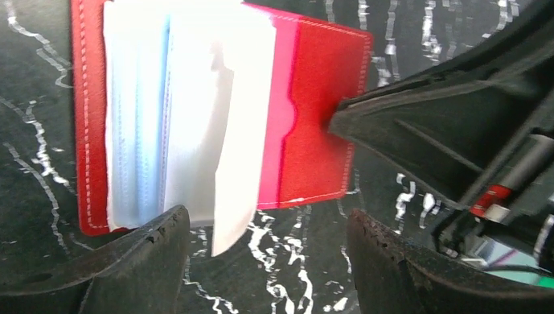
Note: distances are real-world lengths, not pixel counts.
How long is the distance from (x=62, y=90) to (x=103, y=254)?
74 millimetres

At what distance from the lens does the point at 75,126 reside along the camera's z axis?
13.6 centimetres

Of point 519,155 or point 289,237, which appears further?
point 289,237

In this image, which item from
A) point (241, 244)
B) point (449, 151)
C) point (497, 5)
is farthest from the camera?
point (497, 5)

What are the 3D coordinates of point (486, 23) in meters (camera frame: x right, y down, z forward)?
(0.174, -0.110, 0.293)

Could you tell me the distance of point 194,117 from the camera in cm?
15.6

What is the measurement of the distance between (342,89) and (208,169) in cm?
9.6

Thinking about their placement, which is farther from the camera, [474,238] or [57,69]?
[474,238]

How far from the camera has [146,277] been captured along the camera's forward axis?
3.79 inches

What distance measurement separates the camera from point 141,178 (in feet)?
0.505

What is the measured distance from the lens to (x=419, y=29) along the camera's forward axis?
9.63 inches

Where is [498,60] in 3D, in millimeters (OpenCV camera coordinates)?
(94, -41, 150)

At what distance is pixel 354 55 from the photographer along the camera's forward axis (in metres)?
0.209

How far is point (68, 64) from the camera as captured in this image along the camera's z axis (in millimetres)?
129

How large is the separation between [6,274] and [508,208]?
219mm

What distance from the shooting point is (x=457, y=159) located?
16.6cm

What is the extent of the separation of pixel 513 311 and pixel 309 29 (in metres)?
0.164

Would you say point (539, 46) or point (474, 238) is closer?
point (539, 46)

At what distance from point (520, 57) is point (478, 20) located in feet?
0.578

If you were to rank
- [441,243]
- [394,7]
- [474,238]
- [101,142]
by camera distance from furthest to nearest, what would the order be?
[474,238] → [441,243] → [394,7] → [101,142]

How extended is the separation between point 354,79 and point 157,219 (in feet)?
0.477

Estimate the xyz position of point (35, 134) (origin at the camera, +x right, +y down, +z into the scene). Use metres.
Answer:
(-0.091, -0.009, 0.129)

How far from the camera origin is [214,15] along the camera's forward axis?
0.151m
